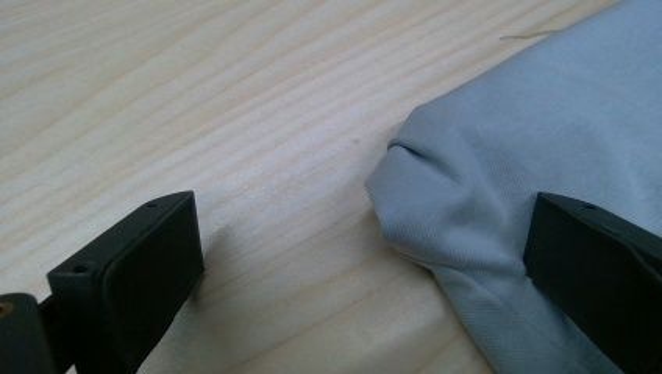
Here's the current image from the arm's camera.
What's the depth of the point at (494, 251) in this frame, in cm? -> 8.4 centimetres or so.
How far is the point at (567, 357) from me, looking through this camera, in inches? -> It's about 3.0 inches away.
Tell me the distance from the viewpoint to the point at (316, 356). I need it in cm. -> Looks like 8.6 centimetres.
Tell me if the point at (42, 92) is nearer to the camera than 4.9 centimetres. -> no
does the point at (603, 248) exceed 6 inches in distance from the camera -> no
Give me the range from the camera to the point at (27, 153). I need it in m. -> Maybe 0.112 metres.
